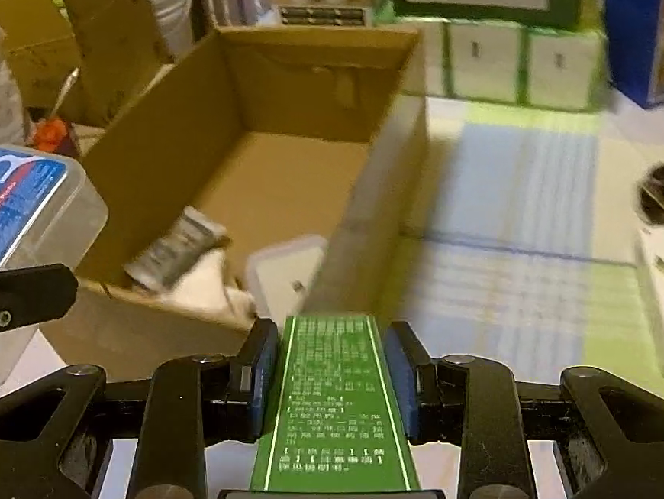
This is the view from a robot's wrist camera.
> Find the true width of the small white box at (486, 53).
8 centimeters
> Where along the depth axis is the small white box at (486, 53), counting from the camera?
60 centimeters
